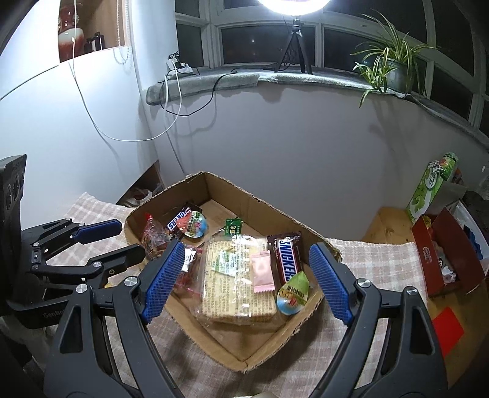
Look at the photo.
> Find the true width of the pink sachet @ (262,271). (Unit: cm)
Looks like 2.1 centimetres.
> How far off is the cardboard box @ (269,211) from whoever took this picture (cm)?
It's about 24.7 centimetres away.
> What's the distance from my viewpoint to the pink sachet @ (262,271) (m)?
Its depth is about 0.193 metres.
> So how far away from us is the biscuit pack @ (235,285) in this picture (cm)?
The camera is 18.5 centimetres from the biscuit pack @ (235,285).
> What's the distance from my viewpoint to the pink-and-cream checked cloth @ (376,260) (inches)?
About 8.7 inches from the camera.
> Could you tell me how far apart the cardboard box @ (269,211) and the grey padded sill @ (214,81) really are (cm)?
Around 45.4 centimetres, point to point.
